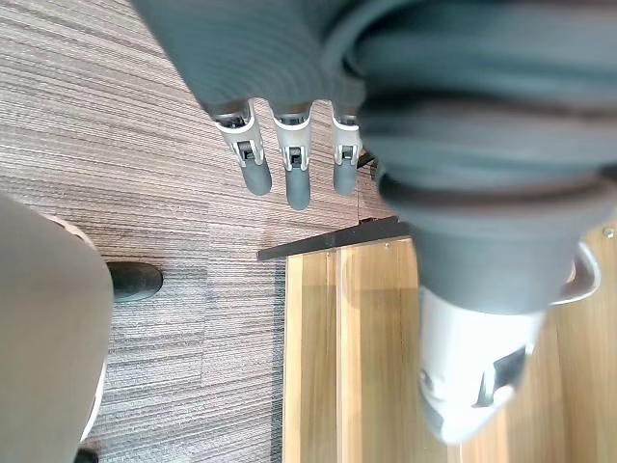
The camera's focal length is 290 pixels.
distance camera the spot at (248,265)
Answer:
Estimated at 61.0 centimetres.
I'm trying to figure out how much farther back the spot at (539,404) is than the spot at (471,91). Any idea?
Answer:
The gap is 24.7 centimetres.
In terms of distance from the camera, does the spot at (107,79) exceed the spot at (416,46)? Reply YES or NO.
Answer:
YES.
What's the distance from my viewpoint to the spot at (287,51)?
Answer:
Looks like 6.3 centimetres.
